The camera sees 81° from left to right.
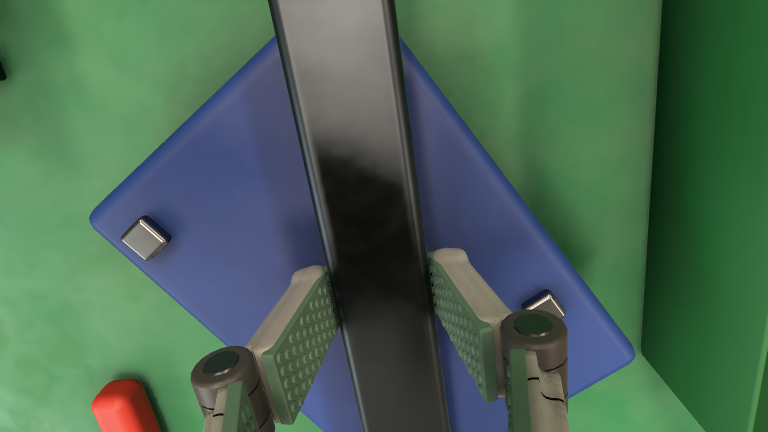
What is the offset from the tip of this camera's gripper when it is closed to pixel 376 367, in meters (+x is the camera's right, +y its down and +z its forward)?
(-0.002, 0.026, 0.009)

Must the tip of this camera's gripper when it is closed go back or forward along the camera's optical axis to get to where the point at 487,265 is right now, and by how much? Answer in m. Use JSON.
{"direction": "forward", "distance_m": 0.024}

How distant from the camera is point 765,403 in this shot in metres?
0.24

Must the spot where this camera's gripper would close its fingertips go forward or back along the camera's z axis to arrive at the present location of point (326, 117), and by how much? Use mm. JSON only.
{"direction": "back", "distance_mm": 24}

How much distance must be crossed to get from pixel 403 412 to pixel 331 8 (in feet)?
0.47

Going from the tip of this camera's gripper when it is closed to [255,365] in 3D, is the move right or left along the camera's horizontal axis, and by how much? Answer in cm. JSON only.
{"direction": "left", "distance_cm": 3.3}

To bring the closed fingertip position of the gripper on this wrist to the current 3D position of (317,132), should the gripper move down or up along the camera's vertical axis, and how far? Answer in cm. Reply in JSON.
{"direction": "up", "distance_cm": 5.5}

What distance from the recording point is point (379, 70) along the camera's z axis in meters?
0.13

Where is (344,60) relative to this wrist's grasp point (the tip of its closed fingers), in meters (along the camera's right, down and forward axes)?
(-0.011, -0.074, -0.029)

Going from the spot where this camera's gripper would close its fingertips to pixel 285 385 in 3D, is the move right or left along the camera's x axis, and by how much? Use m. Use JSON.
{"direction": "left", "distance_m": 0.026}

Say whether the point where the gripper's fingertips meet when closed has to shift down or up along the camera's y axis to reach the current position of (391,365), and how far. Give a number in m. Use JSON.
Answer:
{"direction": "down", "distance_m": 0.025}

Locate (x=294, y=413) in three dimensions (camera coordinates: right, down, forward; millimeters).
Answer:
(-25, 56, 126)

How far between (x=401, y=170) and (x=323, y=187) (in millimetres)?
25

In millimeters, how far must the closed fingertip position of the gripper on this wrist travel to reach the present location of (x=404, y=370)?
30

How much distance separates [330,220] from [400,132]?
0.118ft

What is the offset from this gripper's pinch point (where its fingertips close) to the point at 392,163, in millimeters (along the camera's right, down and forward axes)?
(3, -46, -19)

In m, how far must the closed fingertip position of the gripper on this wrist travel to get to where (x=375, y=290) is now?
0.006

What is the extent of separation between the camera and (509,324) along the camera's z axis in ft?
0.37

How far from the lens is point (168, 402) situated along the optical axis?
1.010ft

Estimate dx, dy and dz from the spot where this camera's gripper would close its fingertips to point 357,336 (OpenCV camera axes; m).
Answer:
(-0.009, 0.013, 0.004)
